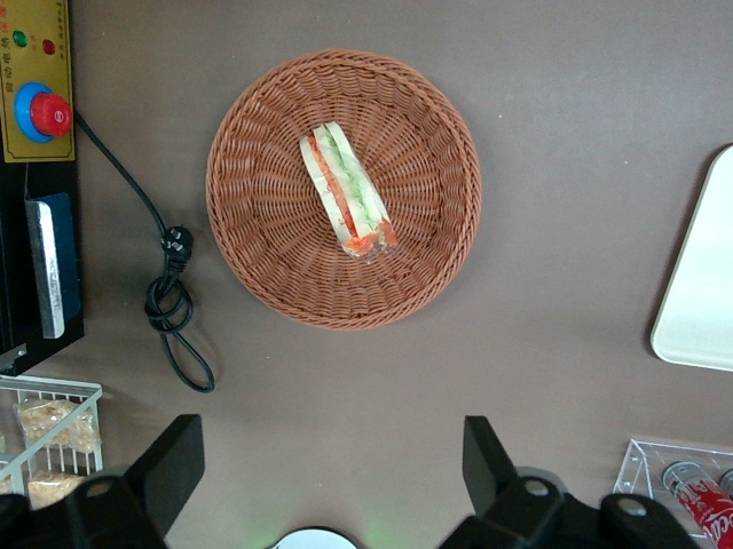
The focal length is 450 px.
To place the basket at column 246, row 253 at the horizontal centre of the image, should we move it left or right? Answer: right
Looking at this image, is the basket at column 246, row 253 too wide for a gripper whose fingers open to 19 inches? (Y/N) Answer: N
